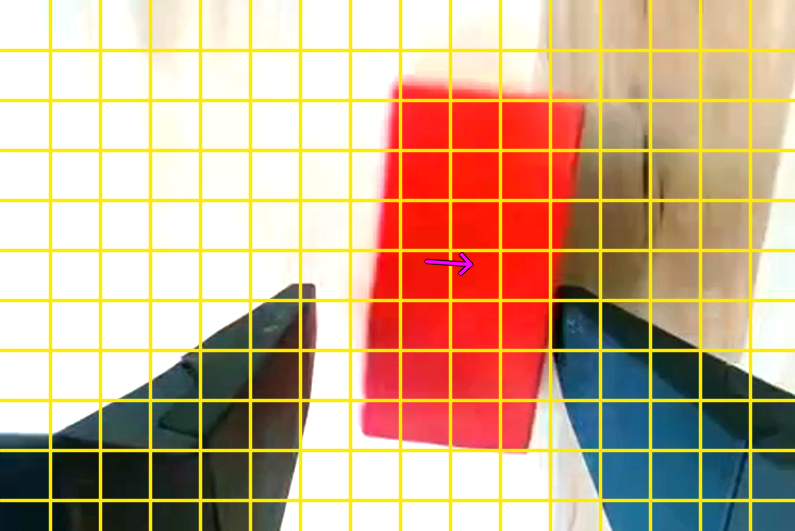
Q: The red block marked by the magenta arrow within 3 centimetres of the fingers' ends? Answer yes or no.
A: Yes.
